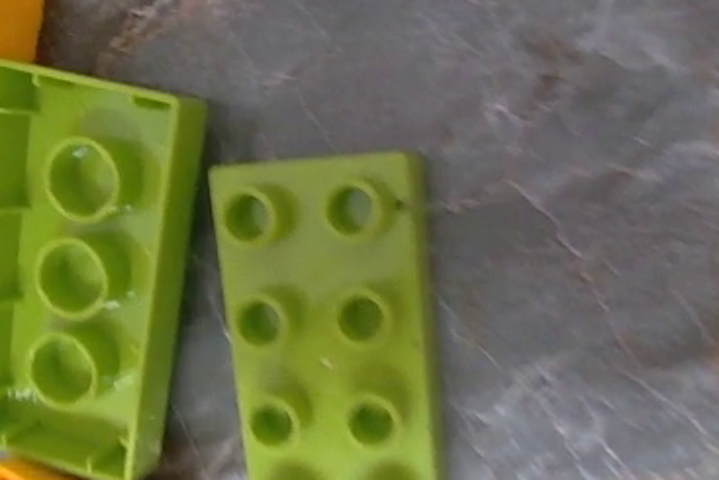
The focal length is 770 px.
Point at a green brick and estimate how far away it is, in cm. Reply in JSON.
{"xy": [89, 159], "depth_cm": 12.0}
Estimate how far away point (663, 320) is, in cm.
11.9
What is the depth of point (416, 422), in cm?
12.0
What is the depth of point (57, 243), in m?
0.120
